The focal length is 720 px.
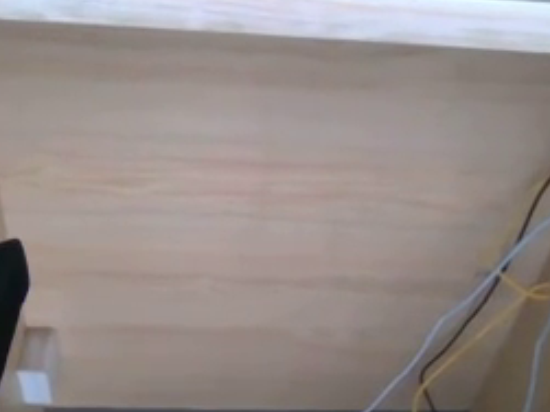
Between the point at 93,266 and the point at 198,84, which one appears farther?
the point at 93,266

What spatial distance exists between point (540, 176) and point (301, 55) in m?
0.337

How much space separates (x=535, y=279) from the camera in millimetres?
990

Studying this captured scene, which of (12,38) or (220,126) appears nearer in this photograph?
(12,38)

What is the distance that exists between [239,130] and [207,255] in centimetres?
19.5

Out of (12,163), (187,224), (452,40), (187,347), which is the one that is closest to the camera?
(452,40)

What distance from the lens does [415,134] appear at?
83.9cm

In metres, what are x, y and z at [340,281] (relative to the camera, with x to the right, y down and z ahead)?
(0.087, 0.106, 0.983)

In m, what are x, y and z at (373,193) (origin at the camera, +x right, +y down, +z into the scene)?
(0.117, -0.011, 0.888)

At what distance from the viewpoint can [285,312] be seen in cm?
101.4

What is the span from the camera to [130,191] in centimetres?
85.2

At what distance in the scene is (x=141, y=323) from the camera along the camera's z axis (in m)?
1.003

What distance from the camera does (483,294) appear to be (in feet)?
3.288

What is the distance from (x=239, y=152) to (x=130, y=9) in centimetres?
58.7

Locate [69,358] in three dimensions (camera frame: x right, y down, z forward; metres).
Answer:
(-0.308, 0.227, 1.040)

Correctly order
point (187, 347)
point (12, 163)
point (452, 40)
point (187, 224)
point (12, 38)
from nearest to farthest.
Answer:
point (452, 40)
point (12, 38)
point (12, 163)
point (187, 224)
point (187, 347)

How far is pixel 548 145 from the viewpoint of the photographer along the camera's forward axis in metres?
0.860

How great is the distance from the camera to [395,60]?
0.781 metres

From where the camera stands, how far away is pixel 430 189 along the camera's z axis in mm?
890

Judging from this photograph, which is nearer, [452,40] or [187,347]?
[452,40]

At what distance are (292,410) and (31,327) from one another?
1.428 feet

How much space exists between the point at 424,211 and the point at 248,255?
229 millimetres

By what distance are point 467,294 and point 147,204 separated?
46.5 centimetres
